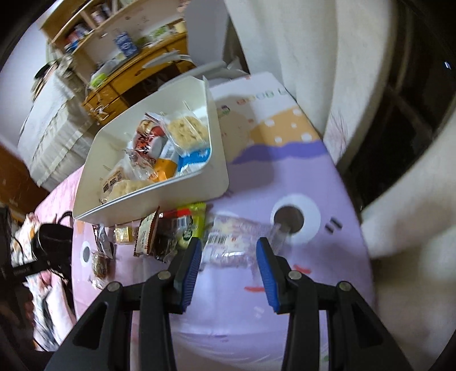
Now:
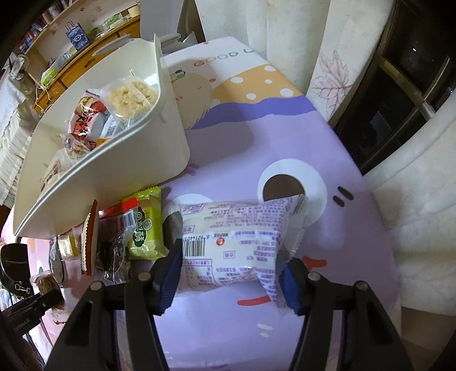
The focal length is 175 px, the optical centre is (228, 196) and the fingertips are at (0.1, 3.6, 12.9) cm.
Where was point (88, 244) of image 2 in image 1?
[149, 234]
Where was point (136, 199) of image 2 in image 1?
[189, 209]
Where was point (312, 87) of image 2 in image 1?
[326, 134]
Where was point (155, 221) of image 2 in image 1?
[199, 225]
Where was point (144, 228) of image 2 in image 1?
[191, 229]
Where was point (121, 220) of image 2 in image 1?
[175, 222]
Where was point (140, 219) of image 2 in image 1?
[189, 222]
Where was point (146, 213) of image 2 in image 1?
[194, 219]
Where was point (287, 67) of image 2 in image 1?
[310, 113]
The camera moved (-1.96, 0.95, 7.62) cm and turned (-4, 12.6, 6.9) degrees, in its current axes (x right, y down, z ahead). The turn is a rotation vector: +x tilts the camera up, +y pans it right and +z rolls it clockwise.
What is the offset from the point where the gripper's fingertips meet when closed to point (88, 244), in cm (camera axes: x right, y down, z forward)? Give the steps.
Same point in image 1: (149, 234)
Lens distortion: too large to triangulate
Depth by eye ≈ 11.2 cm
Right of the camera ≈ -12.3 cm
Down from the camera ≈ 4.2 cm
Offset = (right, down, depth) − fingertips = (-12.3, 4.2, 11.2) − (0.1, 3.6, 12.9) = (-12.4, 0.6, -1.7) cm
Between the fingers? no
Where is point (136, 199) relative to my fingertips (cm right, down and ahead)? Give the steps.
Same point in image 1: (189, 209)
Lens distortion: too large to triangulate
Depth by eye ≈ 13.7 cm
Right of the camera ≈ -8.0 cm
Down from the camera ≈ 0.2 cm
Offset = (right, down, depth) − fingertips = (-8.0, 0.2, 13.7) − (0.1, 3.6, 12.9) = (-8.1, -3.4, 0.8) cm
Between the fingers? no
